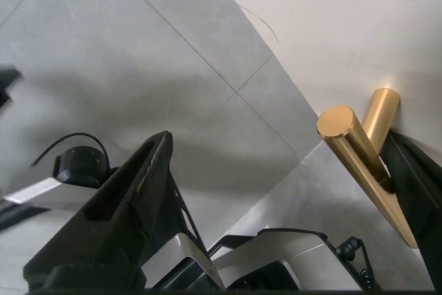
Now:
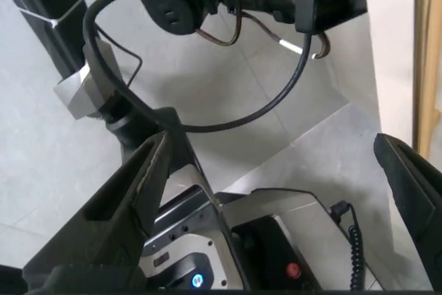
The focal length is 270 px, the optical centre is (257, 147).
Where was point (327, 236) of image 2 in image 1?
[339, 282]
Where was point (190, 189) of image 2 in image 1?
[182, 263]
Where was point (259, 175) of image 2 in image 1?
[268, 205]
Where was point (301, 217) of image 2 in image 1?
[310, 262]
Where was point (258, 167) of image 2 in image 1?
[266, 197]
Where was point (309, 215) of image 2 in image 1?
[318, 259]
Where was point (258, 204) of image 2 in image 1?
[264, 248]
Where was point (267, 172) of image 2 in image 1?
[276, 202]
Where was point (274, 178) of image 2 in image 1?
[283, 209]
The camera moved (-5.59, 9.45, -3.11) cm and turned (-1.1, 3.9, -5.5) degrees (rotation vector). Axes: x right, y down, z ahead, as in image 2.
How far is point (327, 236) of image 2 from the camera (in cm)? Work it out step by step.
Same point in image 1: (339, 282)
Lens distortion: small
Without the rotation = (339, 282) rotated by (1.1, -3.9, 5.5) degrees = (306, 280)
Disparity in y = 280 - 236 = 44 px
Pixels from centre = 280 - 147 = 133 px
Depth = (focal length · move down - pixels from centre · move ahead) / disparity = (270 · 9.45 - 133 · (-3.11)) / 44 = (2551.5 - (-413.63)) / 44 = 2965.13 / 44 = 67.4 cm
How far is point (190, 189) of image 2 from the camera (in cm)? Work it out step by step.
Same point in image 1: (182, 263)
Lens distortion: small
Without the rotation = (182, 263) rotated by (1.1, -3.9, 5.5) degrees = (152, 251)
Disparity in y = 251 - 189 = 62 px
Pixels from centre = 251 - 147 = 104 px
Depth = (focal length · move down - pixels from centre · move ahead) / disparity = (270 · 9.45 - 104 · (-3.11)) / 62 = (2551.5 - (-323.44)) / 62 = 2874.94 / 62 = 46.4 cm
